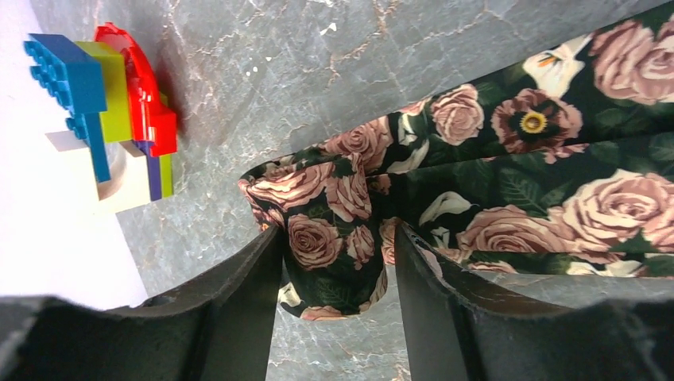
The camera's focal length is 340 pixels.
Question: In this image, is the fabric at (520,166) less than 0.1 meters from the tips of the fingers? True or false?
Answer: True.

